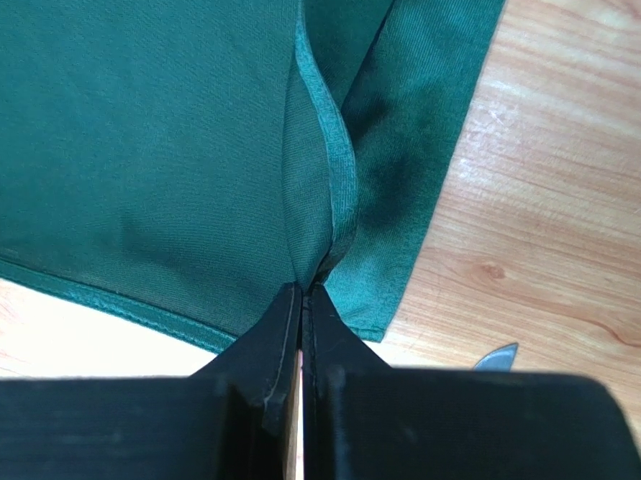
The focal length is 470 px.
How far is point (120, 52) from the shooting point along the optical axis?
16.2 centimetres

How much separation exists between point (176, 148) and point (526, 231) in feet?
0.437

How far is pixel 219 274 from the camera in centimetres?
19.8

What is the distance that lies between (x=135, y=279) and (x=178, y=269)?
0.023m

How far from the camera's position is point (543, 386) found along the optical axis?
0.034m

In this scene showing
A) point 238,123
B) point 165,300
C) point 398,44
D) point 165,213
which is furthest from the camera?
point 165,300

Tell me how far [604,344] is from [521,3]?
13.0cm

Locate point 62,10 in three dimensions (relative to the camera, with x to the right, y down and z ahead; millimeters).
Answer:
(-91, -81, 158)

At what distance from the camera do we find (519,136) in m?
0.155

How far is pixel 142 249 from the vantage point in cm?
20.0

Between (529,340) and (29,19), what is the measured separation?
0.738 ft

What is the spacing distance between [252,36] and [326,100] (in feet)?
0.106

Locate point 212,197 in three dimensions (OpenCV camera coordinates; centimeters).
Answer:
(-4.3, -1.7, 18.3)

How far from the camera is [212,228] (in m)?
0.189

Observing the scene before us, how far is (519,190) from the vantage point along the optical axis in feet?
0.534

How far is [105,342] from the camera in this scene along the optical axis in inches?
8.96

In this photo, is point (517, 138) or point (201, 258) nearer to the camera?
point (517, 138)

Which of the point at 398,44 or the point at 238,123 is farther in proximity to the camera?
the point at 238,123

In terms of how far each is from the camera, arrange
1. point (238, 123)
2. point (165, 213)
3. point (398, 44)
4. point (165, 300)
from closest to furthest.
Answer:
point (398, 44) < point (238, 123) < point (165, 213) < point (165, 300)

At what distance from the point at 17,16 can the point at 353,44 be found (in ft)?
0.400

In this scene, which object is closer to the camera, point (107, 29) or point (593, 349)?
point (107, 29)

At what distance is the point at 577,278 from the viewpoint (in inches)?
6.84

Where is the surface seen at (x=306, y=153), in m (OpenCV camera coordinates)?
(-0.005, -0.032, 0.170)
